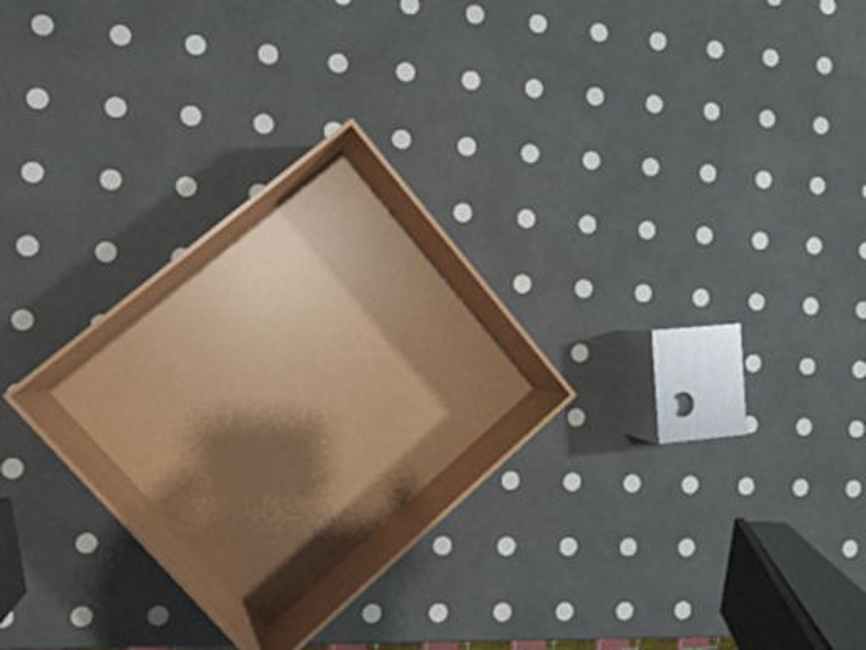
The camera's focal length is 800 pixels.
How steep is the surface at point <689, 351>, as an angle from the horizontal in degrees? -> 0°
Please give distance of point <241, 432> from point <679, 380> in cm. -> 27.7 centimeters
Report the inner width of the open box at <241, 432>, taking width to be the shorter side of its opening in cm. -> 20.0 centimeters
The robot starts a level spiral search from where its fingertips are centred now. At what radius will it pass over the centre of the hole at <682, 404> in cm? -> 24.2 centimeters
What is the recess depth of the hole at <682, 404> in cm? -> 0.8 centimeters
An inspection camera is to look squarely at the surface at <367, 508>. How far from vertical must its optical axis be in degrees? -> 0°
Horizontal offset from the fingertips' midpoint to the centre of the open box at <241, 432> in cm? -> 0.8 centimeters
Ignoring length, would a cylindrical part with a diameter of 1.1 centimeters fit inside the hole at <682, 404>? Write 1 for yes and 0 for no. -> 1
